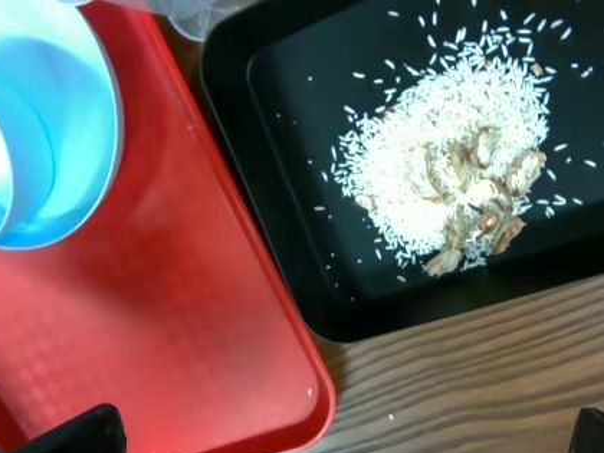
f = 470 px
the red tray near (138,317) ahead of fingertips along the tool axis - 0.218 meters
the red tray near (138,317) side relative to gripper (left/right) - left
